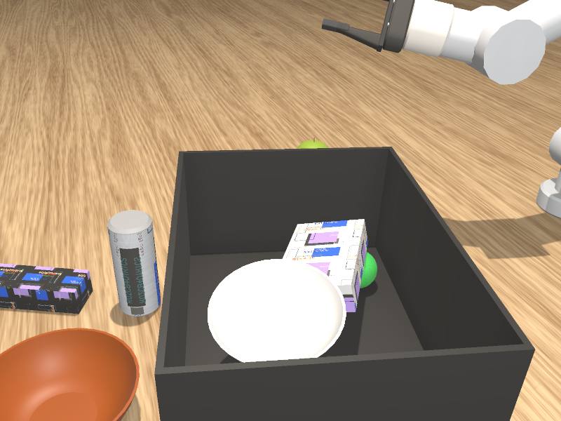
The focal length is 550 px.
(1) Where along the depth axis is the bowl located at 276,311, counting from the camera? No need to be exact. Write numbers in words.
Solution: Sixty-one centimetres.
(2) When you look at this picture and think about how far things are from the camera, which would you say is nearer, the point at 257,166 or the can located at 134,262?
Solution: The can located at 134,262.
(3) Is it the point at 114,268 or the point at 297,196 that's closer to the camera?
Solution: The point at 114,268.
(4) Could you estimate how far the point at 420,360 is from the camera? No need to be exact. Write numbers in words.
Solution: Forty-three centimetres.
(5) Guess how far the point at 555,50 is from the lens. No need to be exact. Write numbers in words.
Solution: Two hundred one centimetres.
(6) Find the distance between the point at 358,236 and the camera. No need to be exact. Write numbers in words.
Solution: Seventy-one centimetres.
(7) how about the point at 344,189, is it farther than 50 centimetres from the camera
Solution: Yes.
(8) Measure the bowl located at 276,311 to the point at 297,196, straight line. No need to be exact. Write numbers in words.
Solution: Twenty-three centimetres.
